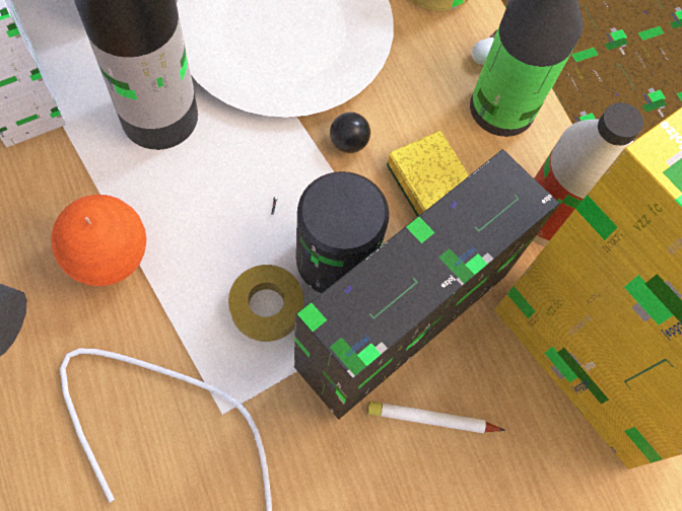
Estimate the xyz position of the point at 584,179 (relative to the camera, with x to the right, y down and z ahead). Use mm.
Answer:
(194, -60, 634)

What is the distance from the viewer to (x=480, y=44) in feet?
2.64

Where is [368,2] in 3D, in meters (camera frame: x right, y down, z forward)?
(0.029, -0.265, 0.825)

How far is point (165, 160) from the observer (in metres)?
0.76

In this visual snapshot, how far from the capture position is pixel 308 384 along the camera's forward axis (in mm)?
689

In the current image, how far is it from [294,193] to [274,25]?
0.19m

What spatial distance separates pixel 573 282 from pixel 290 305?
24.3 cm

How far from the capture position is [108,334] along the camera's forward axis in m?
0.69

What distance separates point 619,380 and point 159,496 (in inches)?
14.87

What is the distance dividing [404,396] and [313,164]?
0.24 meters

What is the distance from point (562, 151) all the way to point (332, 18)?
309mm

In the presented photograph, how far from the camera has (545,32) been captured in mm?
653

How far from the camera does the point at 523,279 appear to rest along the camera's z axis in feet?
2.10

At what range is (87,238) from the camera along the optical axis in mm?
646

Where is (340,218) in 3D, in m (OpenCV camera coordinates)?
(-0.001, -0.029, 0.626)

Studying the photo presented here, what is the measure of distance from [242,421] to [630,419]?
316 millimetres

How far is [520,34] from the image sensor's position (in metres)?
0.66

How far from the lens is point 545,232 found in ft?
2.39
